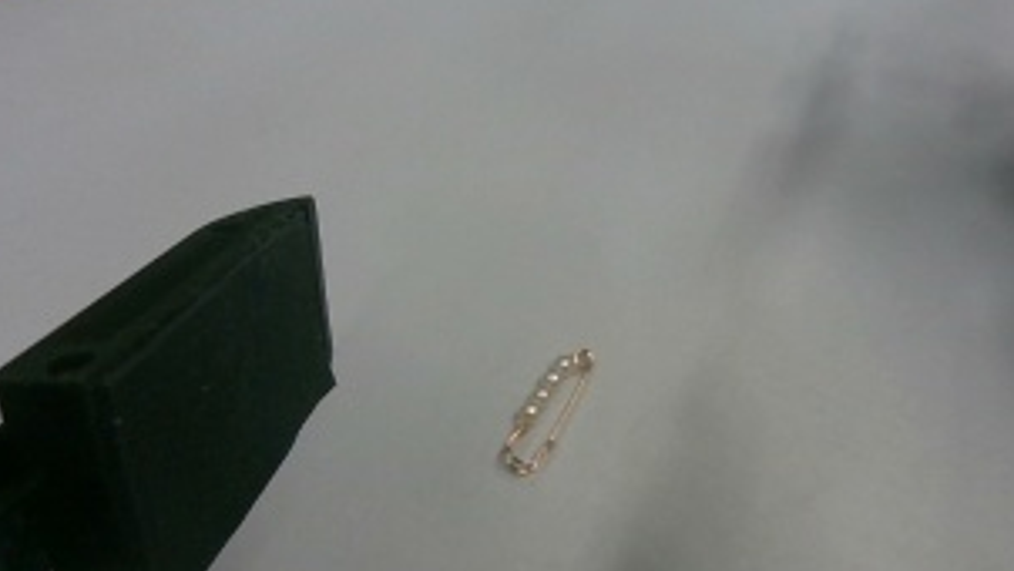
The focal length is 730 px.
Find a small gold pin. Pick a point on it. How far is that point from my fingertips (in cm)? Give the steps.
Where the fingertips would meet: at (676, 247), depth ≈ 11.4 cm
Small gold pin: at (572, 367), depth ≈ 19.7 cm
Forward = object depth - fingertip depth = 19.7 - 11.4 = 8.3 cm
Right of the fingertips ≈ -2.1 cm
Down from the fingertips ≈ 3.8 cm
Distance = √(forward² + right² + down²) = √(8.3² + (-2.1)² + 3.8²) = 9.4 cm
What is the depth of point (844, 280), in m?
0.230
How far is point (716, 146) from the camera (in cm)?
27.2
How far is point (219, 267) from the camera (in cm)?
7.0
